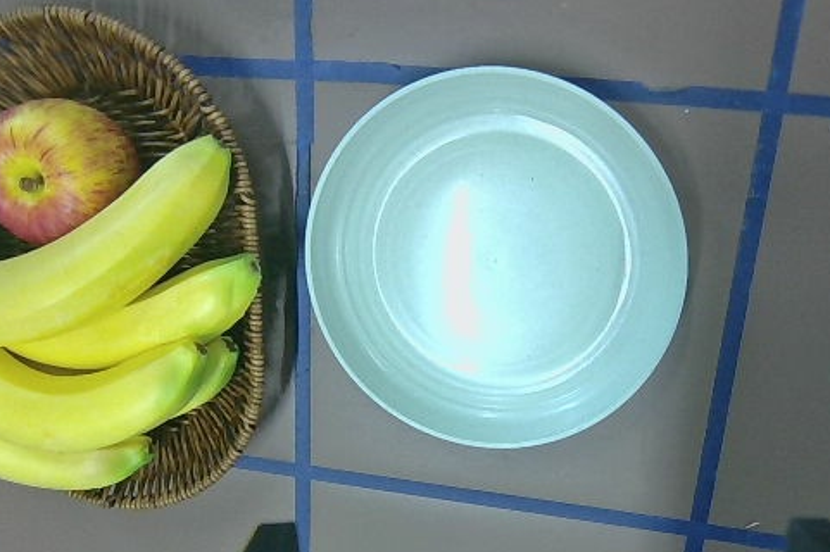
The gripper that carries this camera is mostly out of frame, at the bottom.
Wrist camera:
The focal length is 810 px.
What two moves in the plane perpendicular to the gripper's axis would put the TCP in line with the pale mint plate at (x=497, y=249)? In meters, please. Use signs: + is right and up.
[-0.010, 0.031]
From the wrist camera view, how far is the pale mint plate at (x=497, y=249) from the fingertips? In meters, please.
0.279
